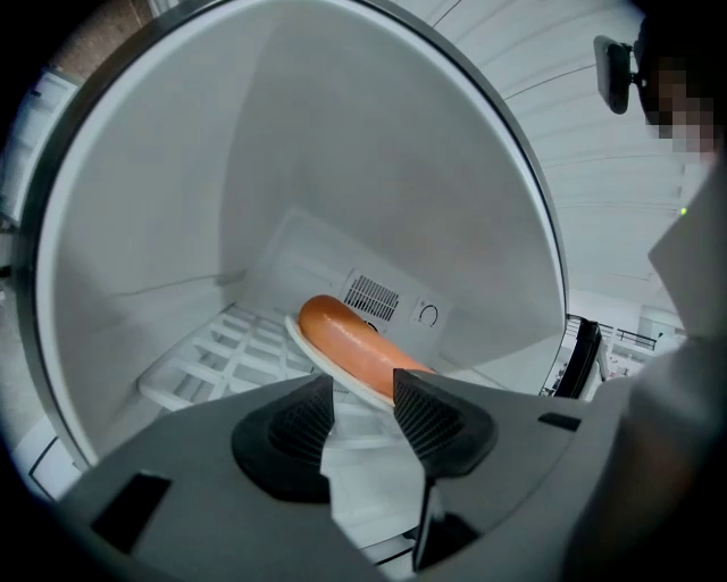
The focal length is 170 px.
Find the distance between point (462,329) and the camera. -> 0.299 metres.
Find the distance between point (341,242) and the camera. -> 0.230 metres.
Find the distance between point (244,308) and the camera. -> 0.181 metres.
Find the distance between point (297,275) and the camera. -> 0.215 metres.
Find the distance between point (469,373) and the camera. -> 0.251 metres.
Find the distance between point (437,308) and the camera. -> 0.315 metres.
